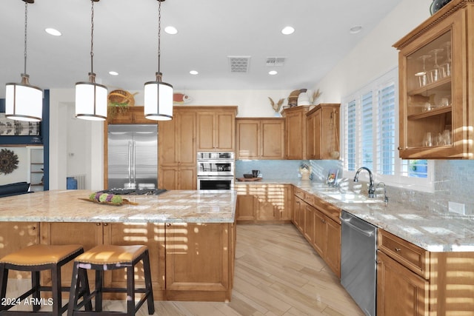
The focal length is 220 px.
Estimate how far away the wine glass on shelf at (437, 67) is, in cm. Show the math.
Opposite edges: (436, 48), (436, 81)
Actual size ≈ 24.4 cm
Apparent size = 81 - 48 = 33 px
Depth = focal length × actual size / apparent size = 220 × 24.4 / 33 = 162.7 cm
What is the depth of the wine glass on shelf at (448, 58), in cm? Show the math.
Opposite edges: (446, 41), (445, 77)
Actual size ≈ 24.4 cm
Apparent size = √((446 - 445)² + (77 - 41)²) = 36 px
Depth = focal length × actual size / apparent size = 220 × 24.4 / 36 = 149.1 cm
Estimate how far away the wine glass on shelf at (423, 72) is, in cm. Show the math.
Opposite edges: (424, 54), (421, 86)
Actual size ≈ 25.3 cm
Apparent size = √((424 - 421)² + (86 - 54)²) = 32 px
Depth = focal length × actual size / apparent size = 220 × 25.3 / 32 = 173.9 cm
